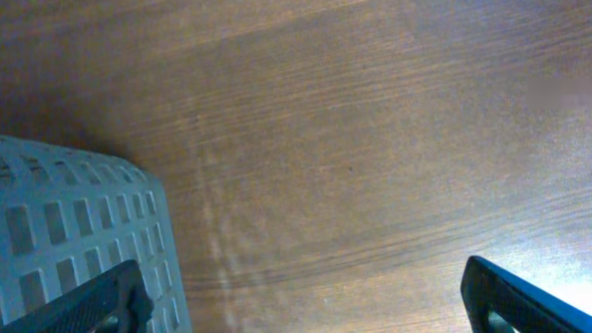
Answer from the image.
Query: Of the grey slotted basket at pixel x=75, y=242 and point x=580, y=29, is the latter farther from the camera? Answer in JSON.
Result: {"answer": true}
